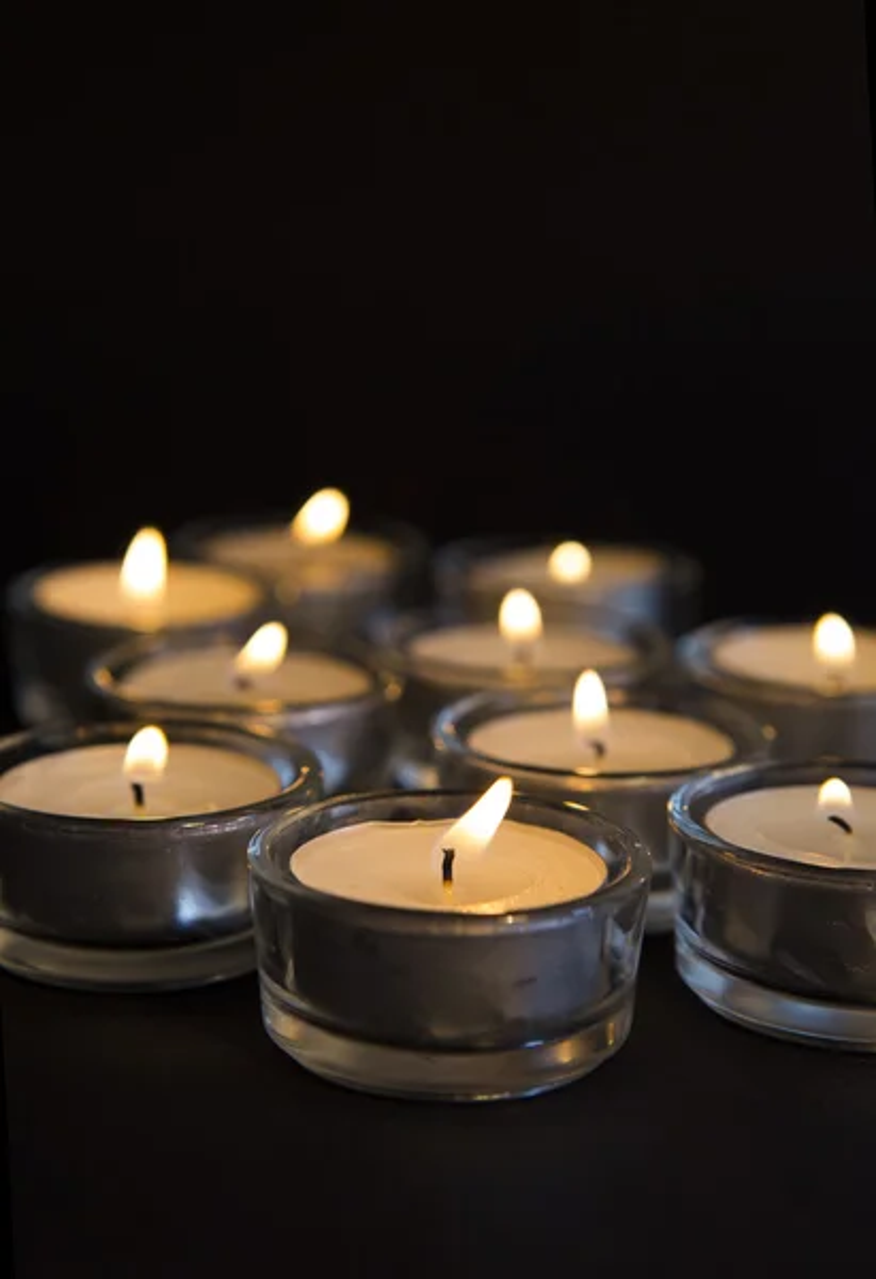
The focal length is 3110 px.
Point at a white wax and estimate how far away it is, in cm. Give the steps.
Location: (476, 881)
Endpoints: (290, 862), (606, 872)
Apparent size = sqrt((606 - 290)^2 + (872 - 862)^2) = 316 px
True size ≈ 3.9 cm
Depth = focal length * true size / apparent size = 3110 * 3.9 / 316 = 38.4 cm
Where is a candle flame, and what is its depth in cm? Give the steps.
Location: (478, 823)
Endpoints: (440, 855), (512, 783)
Apparent size = sqrt((512 - 440)^2 + (855 - 783)^2) = 102 px
True size ≈ 1.3 cm
Depth = focal length * true size / apparent size = 3110 * 1.3 / 102 = 39.6 cm
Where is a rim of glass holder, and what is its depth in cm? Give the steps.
Location: (452, 921)
Endpoints: (248, 853), (649, 866)
Apparent size = sqrt((649 - 248)^2 + (866 - 853)^2) = 401 px
True size ≈ 4.9 cm
Depth = focal length * true size / apparent size = 3110 * 4.9 / 401 = 38.0 cm
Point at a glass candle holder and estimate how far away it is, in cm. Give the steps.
Location: (446, 966)
Endpoints: (258, 953), (634, 975)
Apparent size = sqrt((634 - 258)^2 + (975 - 953)^2) = 377 px
True size ≈ 4.4 cm
Depth = focal length * true size / apparent size = 3110 * 4.4 / 377 = 36.3 cm
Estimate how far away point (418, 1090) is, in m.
0.37
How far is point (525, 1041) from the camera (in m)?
0.37
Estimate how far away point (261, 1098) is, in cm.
37.2
